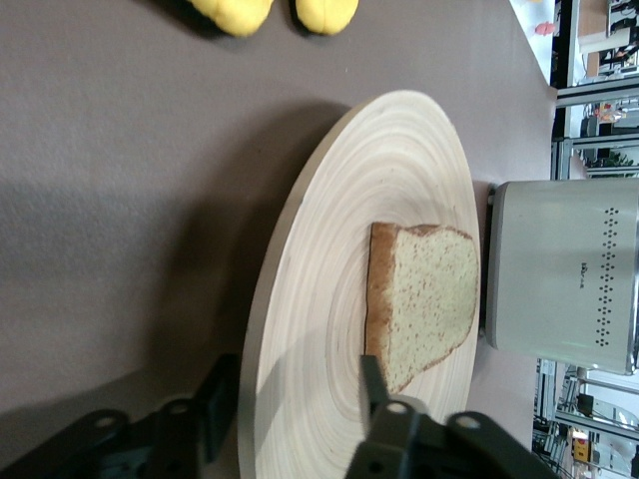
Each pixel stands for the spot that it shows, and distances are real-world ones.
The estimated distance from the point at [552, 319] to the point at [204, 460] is 51 cm.
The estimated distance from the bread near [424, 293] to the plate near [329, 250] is 11 cm.
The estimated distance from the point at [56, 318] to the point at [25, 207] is 4 cm.
